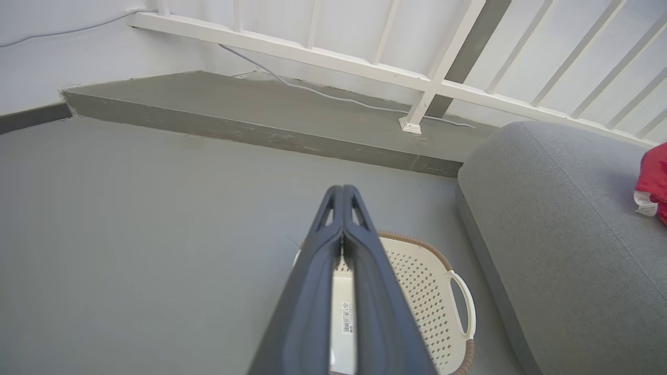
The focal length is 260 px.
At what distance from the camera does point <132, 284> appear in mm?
About 447 mm.

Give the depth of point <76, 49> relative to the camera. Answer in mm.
About 580 mm.

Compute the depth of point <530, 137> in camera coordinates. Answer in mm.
About 536 mm.

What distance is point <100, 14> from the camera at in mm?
About 565 mm.

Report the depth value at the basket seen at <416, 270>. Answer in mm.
About 514 mm.

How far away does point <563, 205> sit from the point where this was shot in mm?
About 429 mm.

